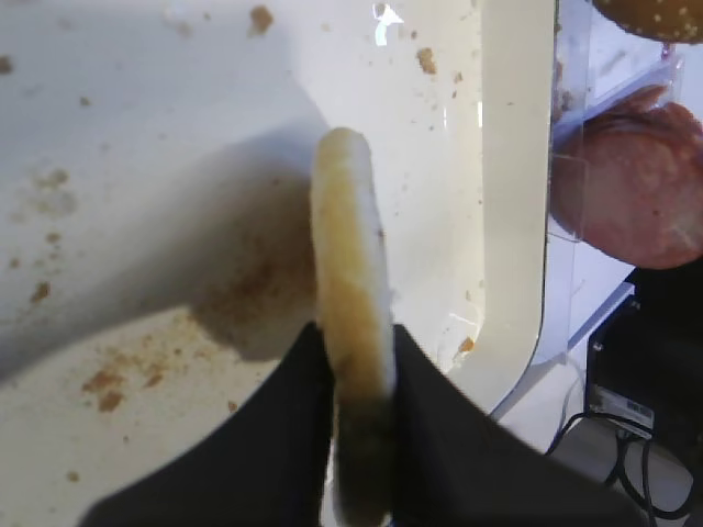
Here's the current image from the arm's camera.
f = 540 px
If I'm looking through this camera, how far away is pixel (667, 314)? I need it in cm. Roughly 46.6 cm.
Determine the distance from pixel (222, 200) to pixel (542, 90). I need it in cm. Roughly 12.4 cm.
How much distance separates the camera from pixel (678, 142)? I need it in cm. Roughly 19.5 cm.
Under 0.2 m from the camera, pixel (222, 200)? Yes.
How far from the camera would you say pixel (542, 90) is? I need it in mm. Roughly 195 mm.
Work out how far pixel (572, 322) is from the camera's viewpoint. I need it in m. Roughly 0.355 m.
